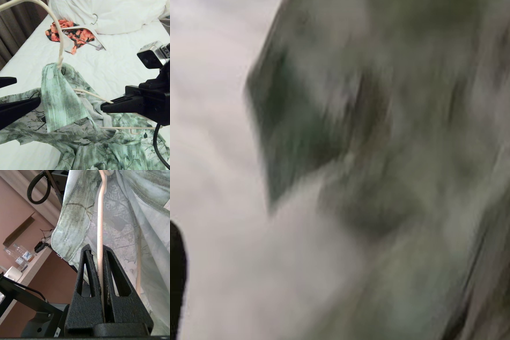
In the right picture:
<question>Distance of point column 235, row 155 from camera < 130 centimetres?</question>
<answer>Yes.</answer>
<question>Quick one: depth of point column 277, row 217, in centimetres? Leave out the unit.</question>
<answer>49.9</answer>
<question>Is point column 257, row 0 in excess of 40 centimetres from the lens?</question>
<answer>Yes.</answer>
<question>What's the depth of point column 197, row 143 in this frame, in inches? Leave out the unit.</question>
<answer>20.8</answer>
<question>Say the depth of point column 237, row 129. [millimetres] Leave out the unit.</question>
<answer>534</answer>
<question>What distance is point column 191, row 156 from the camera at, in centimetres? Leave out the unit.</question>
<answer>52.2</answer>
